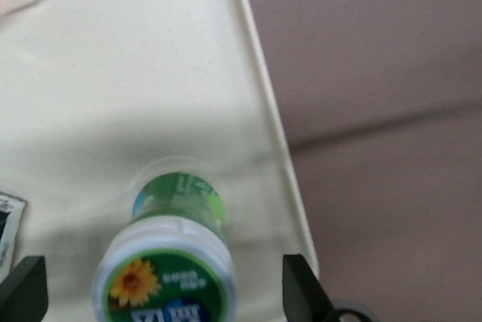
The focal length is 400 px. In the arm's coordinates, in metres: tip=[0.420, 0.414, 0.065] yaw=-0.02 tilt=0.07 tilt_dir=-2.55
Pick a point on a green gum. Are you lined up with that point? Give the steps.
Green gum: at (165, 286)
Where the gripper would land: (168, 259)
Error right in the picture ≈ 0.000 m
Error up in the picture ≈ -0.005 m
Picture right, in the arm's axes = (cos(yaw), sin(yaw)) = (cos(-0.02), sin(-0.02)) = (1.000, -0.020)
Picture up, in the arm's axes = (-sin(yaw), cos(yaw)) = (0.020, 1.000)
Move = error right × picture right + error up × picture up = 0.000 × (1.000, -0.020) + (-0.005) × (0.020, 1.000) = (0.000, -0.005) m
Target = tip + move = (0.420, 0.414) + (0.000, -0.005) = (0.420, 0.409) m
Length of the move = √(0.000² + (-0.005)²) = 0.005 m
Lined up (within 0.02 m)? 0.005 < 0.02, so yes
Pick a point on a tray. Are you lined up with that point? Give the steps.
Tray: at (148, 69)
Where the gripper would land: (168, 259)
Error right in the picture ≈ -0.017 m
Error up in the picture ≈ 0.070 m
Picture right, in the arm's axes = (cos(yaw), sin(yaw)) = (cos(-0.02), sin(-0.02)) = (1.000, -0.020)
Picture up, in the arm's axes = (-sin(yaw), cos(yaw)) = (0.020, 1.000)
Move = error right × picture right + error up × picture up = -0.017 × (1.000, -0.020) + 0.070 × (0.020, 1.000) = (-0.016, 0.070) m
Target = tip + move = (0.420, 0.414) + (-0.016, 0.070) = (0.404, 0.484) m
Length of the move = √((-0.016)² + 0.070²) = 0.072 m
Lined up (within 0.02 m)? 0.072 ≥ 0.02, so no
